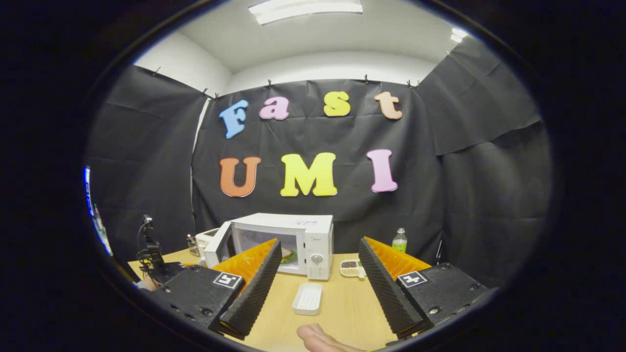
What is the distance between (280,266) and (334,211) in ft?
1.622

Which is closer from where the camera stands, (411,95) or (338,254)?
(338,254)

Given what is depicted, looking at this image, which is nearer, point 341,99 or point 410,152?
point 410,152

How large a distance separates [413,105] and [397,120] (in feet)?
0.764

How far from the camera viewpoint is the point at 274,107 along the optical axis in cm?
104.9

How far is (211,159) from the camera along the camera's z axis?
957mm

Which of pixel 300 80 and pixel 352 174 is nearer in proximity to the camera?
pixel 352 174

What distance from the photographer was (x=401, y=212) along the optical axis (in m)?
0.843

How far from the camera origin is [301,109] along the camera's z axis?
1046mm

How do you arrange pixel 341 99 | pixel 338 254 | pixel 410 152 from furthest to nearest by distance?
1. pixel 341 99
2. pixel 410 152
3. pixel 338 254

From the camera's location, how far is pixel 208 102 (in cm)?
101.6

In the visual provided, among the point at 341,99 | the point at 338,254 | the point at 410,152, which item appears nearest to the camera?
the point at 338,254

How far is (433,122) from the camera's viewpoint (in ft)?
2.649

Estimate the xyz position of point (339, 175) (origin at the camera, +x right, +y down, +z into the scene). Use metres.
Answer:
(0.157, -0.023, 0.959)

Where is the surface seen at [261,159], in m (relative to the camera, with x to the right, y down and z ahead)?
(-0.357, -0.149, 1.009)

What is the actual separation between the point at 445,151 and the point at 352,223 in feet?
2.636

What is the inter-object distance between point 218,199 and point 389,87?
1630 millimetres

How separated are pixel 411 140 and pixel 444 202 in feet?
1.716

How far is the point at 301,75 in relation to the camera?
1.123 metres

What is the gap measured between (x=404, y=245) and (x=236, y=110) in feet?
4.783

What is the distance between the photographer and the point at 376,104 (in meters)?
0.971

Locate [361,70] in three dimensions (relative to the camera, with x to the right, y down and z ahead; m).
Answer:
(0.447, -1.165, 1.086)

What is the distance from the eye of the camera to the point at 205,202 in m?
0.901
